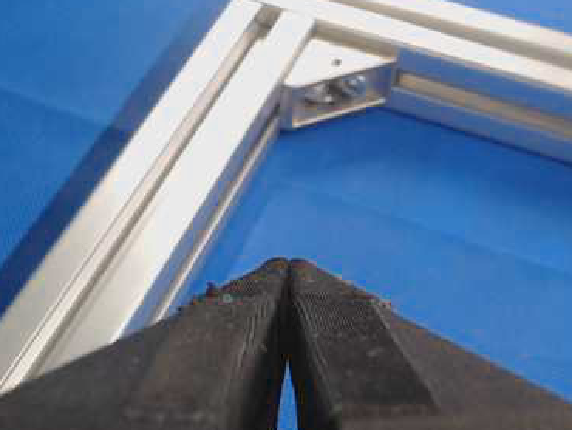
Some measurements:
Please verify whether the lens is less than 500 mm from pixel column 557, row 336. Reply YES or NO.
YES.
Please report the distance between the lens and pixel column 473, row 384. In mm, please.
86 mm.
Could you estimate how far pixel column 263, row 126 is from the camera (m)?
0.316 m.
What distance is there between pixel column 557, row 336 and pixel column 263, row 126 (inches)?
4.4 in.
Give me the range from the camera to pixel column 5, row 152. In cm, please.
31.2 cm.
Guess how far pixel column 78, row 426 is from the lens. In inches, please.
3.0 in.
